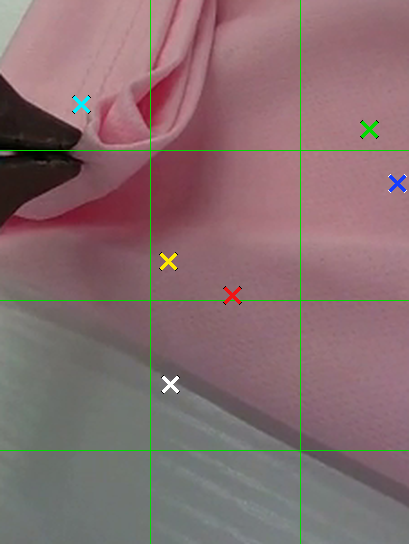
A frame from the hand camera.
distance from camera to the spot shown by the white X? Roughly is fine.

about 6 in

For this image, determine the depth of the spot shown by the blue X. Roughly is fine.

about 6 in

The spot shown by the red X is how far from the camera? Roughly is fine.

about 6 in

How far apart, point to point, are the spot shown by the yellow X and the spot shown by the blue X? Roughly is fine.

about 2 in

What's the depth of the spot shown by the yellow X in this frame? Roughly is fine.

about 6 in

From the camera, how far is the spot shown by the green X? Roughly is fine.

about 7 in

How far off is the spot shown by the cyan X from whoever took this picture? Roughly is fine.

about 7 in

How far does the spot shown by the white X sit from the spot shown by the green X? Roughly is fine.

about 3 in

